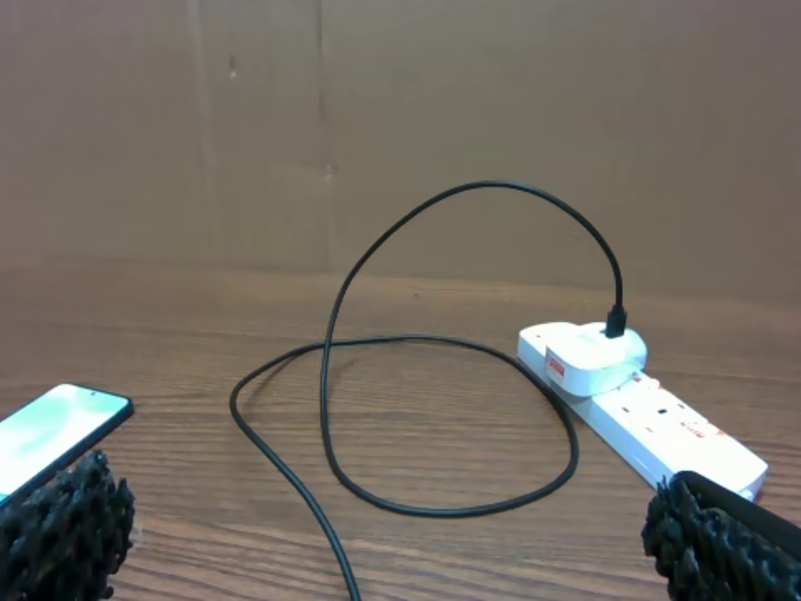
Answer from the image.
Q: Work out how far left or right the phone located at (4, 464) is from the claw. In inches, please. Answer in a sentence.
A: The arm's lateral step to align the jaws with the phone located at (4, 464) is 10.2 inches left.
Q: How far in front of the tool tip does the phone located at (4, 464) sit along the gripper's axis, ignoring sideways offset (inches)? Answer in a sentence.
A: The approach depth from the fingertips to the phone located at (4, 464) is about 7.7 inches.
